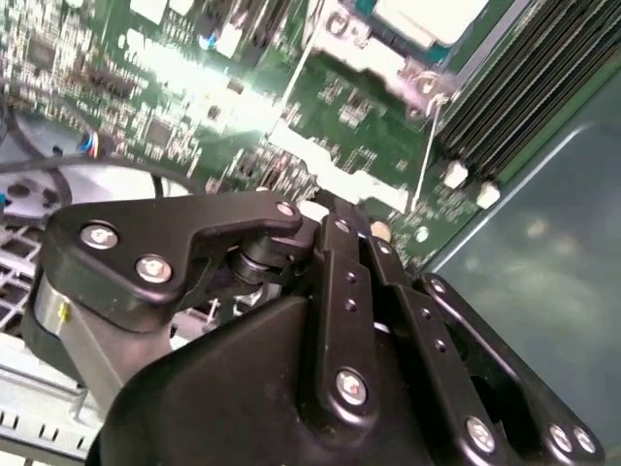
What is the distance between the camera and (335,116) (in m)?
0.182

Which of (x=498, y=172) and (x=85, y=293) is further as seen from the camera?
(x=498, y=172)

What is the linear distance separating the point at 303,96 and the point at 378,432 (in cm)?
14.8

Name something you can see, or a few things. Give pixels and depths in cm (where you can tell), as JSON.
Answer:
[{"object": "cpu", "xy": [427, 15], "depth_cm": 15.0}, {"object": "thin wire lever", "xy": [427, 146]}]

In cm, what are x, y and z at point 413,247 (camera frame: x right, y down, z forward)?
(6.0, 1.0, 22.1)

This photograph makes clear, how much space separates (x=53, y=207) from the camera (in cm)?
23.0

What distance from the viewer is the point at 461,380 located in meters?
0.077

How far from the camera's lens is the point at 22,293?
0.183 meters

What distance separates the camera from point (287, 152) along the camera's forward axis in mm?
193

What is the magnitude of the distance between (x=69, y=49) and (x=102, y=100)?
0.024 metres

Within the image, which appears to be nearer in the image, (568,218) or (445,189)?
(568,218)

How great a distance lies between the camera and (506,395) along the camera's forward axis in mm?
94

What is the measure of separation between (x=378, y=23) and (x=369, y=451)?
0.154 metres

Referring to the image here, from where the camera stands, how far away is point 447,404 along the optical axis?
69 millimetres

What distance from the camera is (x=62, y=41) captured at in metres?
0.168

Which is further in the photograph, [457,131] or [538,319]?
[538,319]

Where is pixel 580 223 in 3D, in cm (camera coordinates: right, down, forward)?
(11.6, -0.3, 16.3)

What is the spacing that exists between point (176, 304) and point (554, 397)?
92 mm
